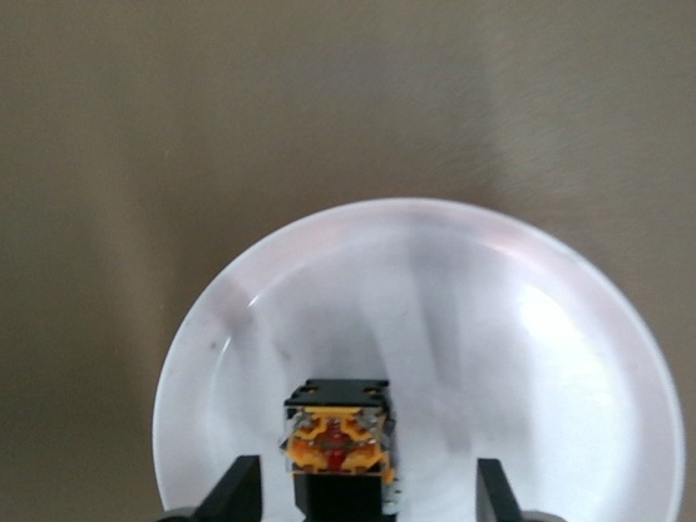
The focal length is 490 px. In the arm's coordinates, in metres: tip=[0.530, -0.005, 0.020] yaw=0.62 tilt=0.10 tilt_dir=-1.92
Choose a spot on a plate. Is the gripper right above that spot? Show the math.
Plate: at (552, 377)
Where the gripper would land: (372, 479)
Offset right in the picture ≈ 0.062 m
Offset up in the picture ≈ 0.030 m
Picture right, in the arm's axes = (cos(yaw), sin(yaw)) = (cos(0.62), sin(0.62)) = (0.814, 0.581)
Picture up, in the arm's axes = (-sin(yaw), cos(yaw)) = (-0.581, 0.814)
Move = offset right · picture right + offset up · picture up = 0.062 · (0.814, 0.581) + 0.030 · (-0.581, 0.814) = (0.033, 0.060) m
Target = tip + move = (0.530, -0.005) + (0.033, 0.060) = (0.563, 0.055) m
Length of the move = √(0.033² + 0.060²) = 0.068 m
Lined up (within 0.02 m)? 0.068 ≥ 0.02, so no
